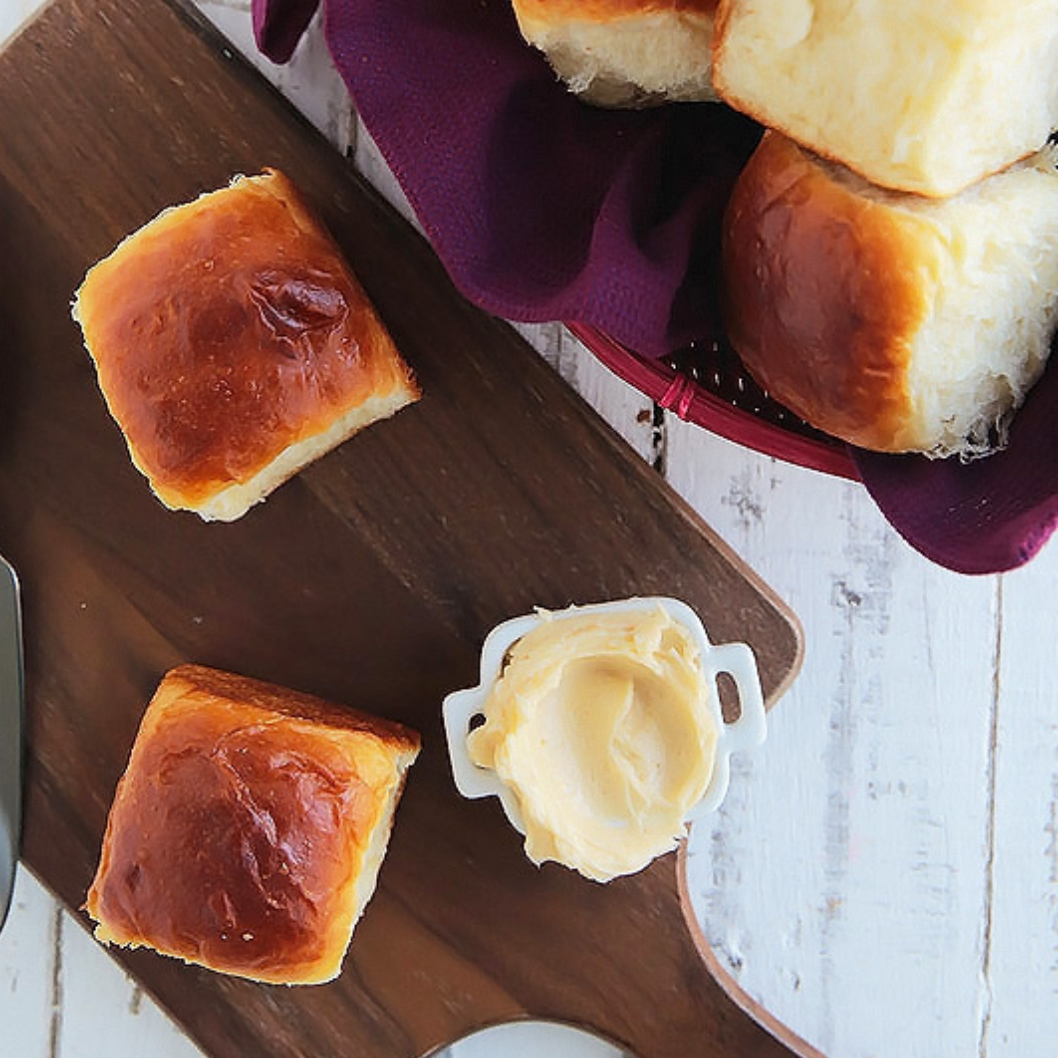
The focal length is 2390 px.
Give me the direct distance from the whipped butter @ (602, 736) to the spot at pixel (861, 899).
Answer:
around 95 millimeters
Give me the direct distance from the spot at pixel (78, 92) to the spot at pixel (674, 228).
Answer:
around 169 millimeters
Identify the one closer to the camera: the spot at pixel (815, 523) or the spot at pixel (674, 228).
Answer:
the spot at pixel (674, 228)
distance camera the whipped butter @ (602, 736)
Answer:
around 538 millimeters
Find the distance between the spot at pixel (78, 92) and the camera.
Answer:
around 569 millimeters
